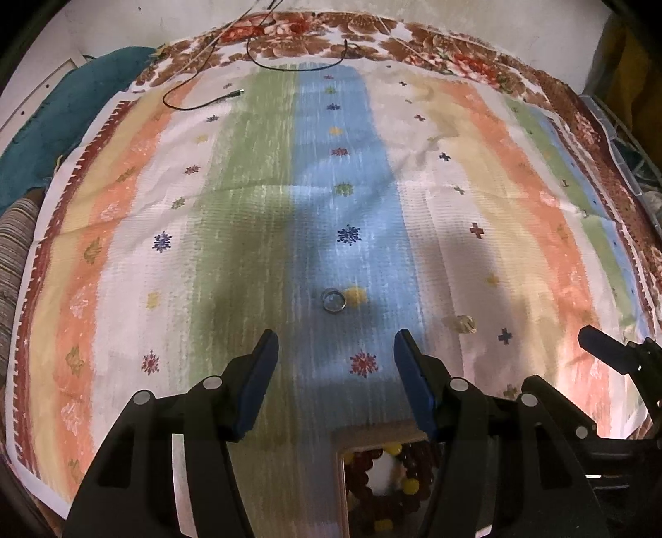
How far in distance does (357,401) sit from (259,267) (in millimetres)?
137

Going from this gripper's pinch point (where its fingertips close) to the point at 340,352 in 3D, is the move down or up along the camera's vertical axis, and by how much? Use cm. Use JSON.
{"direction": "down", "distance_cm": 2.7}

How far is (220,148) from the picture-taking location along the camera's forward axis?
276 millimetres

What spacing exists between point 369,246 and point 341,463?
17.8 cm

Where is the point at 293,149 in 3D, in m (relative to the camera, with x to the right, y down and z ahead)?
(-0.051, -0.149, 0.278)

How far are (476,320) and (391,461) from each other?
143 millimetres

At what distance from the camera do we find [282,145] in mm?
281

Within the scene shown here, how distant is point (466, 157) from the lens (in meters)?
0.293

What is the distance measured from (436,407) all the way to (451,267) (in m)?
0.181

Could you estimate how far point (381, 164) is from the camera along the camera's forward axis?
0.274 m

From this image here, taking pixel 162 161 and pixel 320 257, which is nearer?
pixel 320 257

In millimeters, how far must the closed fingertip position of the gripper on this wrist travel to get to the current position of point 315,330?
70

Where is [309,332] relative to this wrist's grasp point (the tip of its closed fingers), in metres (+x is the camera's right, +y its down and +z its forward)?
(-0.020, 0.012, 0.066)

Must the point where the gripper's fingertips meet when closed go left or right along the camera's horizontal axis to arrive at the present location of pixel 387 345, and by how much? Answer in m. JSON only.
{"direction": "right", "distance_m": 0.042}

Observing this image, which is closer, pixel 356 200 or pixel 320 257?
pixel 320 257

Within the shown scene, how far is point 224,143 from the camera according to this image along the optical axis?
0.920ft

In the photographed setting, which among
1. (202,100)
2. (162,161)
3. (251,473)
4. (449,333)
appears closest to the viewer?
(251,473)

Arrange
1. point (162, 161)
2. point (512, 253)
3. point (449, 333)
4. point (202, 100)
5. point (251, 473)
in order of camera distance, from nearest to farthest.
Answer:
point (251, 473) < point (449, 333) < point (512, 253) < point (162, 161) < point (202, 100)

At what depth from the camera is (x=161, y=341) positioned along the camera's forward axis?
17.6 cm

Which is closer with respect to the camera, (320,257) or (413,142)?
(320,257)

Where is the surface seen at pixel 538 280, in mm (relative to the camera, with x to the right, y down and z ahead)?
(238, 9, 229)

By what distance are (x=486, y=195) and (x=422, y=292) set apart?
0.551 feet

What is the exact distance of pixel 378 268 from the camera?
0.223m

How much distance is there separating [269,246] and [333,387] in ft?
0.437

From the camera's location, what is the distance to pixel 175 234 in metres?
0.216

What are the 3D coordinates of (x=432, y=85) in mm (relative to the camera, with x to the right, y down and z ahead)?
(204, -394, 397)

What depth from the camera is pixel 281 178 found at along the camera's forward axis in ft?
0.843
